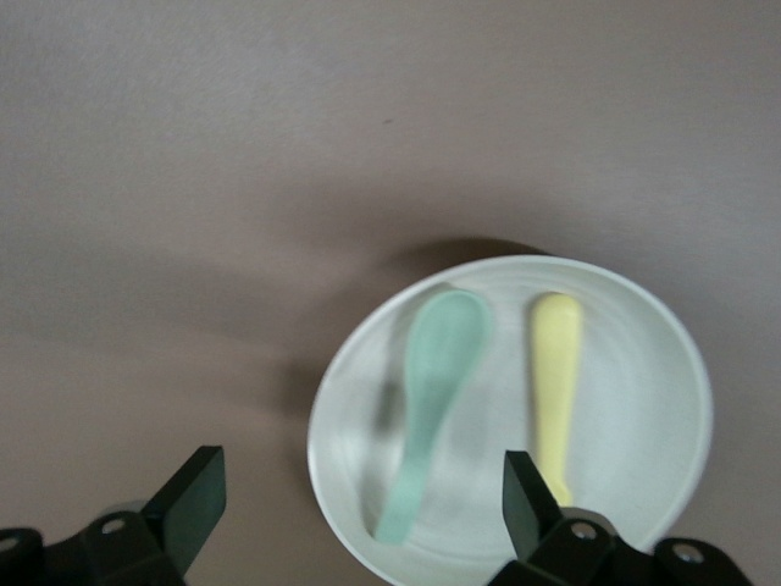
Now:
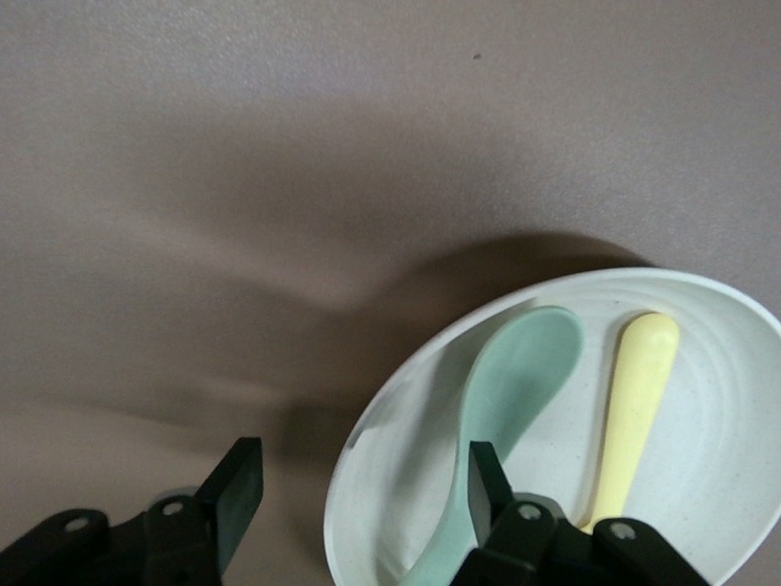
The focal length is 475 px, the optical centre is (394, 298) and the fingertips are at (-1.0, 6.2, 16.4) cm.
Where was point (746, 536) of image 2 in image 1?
[678, 486]
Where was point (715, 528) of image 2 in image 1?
[655, 482]
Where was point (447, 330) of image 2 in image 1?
[379, 309]
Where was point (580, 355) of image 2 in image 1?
[500, 332]
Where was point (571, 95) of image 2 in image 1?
[460, 140]
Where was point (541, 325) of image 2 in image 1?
[453, 306]
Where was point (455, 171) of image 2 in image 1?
[379, 198]
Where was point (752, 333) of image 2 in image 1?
[645, 311]
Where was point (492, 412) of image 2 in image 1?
[430, 376]
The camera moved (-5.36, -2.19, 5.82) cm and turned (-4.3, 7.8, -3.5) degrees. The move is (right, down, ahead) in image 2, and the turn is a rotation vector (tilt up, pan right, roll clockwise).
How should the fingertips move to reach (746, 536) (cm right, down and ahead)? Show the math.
Same point in image 1: (678, 486)
Lens distortion: small
Without the rotation = (678, 486) rotated by (4.3, -7.8, 3.5) degrees = (581, 449)
Disparity in x = 581 − 746 = -165 px
Pixels from centre = 581 − 394 = 187 px
Depth = (focal length × move right − pixels from centre × move ahead) / disparity = (475 × (-5.36) − 187 × 5.82) / (-165) = (-2546 − 1088.34) / (-165) = -3634.34 / (-165) = 22.0 cm
Right of the camera ≈ 16.5 cm
Down from the camera ≈ 11.1 cm
From the fingertips = (right, down, depth) − fingertips = (16.5, 11.1, 22.0) − (-1.0, 6.2, 16.4) = (17.5, 4.9, 5.6) cm
Would the fingertips close on that exact spot? no
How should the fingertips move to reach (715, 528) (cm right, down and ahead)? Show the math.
Same point in image 1: (655, 482)
Lens distortion: small
Without the rotation = (655, 482) rotated by (4.3, -7.8, 3.5) degrees = (561, 445)
Disparity in x = 561 − 715 = -154 px
Pixels from centre = 561 − 394 = 167 px
Depth = (focal length × move right − pixels from centre × move ahead) / disparity = (475 × (-5.36) − 167 × 5.82) / (-154) = (-2546 − 971.94) / (-154) = -3517.94 / (-154) = 22.8 cm
Right of the camera ≈ 15.6 cm
Down from the camera ≈ 11.2 cm
From the fingertips = (right, down, depth) − fingertips = (15.6, 11.2, 22.8) − (-1.0, 6.2, 16.4) = (16.6, 5.0, 6.4) cm
Would the fingertips close on that exact spot? no
